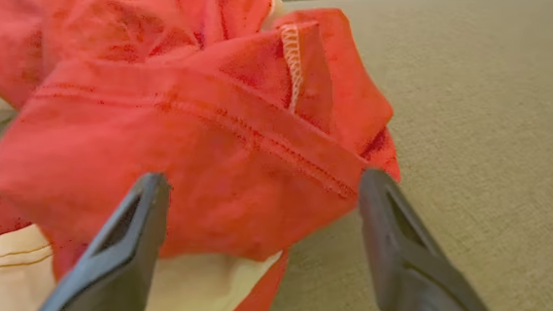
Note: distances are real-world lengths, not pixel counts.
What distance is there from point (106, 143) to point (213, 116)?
3.7 cm

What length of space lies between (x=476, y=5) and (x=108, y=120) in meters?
0.487

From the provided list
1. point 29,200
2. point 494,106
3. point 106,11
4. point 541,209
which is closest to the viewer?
point 29,200

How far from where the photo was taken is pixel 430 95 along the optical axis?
1.240 ft

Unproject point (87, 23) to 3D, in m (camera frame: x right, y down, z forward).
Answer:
(-0.084, -0.058, 0.206)

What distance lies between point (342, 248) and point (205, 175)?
0.376ft

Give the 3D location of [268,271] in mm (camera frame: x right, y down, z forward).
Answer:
(-3, 44, 190)

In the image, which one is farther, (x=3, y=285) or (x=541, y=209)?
(x=541, y=209)

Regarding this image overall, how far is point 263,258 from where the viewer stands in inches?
7.23

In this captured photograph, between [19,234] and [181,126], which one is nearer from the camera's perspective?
[181,126]

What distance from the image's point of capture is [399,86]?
0.377 meters

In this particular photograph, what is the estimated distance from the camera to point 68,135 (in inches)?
6.41

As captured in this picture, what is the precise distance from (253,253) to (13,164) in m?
0.088

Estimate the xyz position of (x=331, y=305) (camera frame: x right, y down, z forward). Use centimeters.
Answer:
(2.6, 7.0, 23.4)

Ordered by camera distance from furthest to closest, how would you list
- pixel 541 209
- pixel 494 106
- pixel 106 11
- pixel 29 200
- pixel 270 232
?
pixel 494 106 > pixel 541 209 > pixel 106 11 > pixel 270 232 > pixel 29 200

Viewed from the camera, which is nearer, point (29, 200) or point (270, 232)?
point (29, 200)

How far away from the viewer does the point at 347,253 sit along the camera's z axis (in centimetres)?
25.5

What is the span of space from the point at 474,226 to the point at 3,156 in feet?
0.840

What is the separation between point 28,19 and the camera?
0.715 ft

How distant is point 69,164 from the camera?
0.156 metres

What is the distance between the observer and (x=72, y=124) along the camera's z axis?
0.550ft

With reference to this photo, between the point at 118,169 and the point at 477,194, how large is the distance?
242 millimetres

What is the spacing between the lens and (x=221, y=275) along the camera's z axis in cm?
18.6
